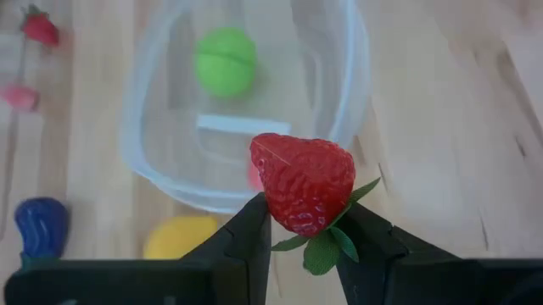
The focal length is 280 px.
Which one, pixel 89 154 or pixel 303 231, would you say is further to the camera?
pixel 89 154

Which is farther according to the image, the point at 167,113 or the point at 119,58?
the point at 119,58

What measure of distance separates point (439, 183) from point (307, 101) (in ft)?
0.350

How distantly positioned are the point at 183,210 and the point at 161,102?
0.108m

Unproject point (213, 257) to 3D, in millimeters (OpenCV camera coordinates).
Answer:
(-13, 22, 58)

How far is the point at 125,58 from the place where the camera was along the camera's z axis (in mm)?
296

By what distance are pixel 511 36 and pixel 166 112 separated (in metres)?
0.273

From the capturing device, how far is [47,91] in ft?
1.078

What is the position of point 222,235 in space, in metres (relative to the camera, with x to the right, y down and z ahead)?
(-0.013, 0.021, 0.069)

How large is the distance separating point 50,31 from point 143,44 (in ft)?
0.477

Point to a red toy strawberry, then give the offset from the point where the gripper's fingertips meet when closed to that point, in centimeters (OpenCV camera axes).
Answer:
(303, 181), offset (-0.1, -1.0, -2.4)

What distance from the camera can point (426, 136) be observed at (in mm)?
183

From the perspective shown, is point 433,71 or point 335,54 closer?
point 433,71

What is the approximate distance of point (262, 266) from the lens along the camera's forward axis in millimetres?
78

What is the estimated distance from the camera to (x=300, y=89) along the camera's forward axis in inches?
8.57

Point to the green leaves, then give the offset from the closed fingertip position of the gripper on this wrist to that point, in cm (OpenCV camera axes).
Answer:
[322,249], offset (0.5, 1.2, -2.2)

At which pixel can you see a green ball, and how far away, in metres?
(225, 61), 0.193 metres

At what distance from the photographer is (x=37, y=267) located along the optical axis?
35 millimetres

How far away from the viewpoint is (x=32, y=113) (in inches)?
12.93

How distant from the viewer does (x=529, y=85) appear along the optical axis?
17.0 cm
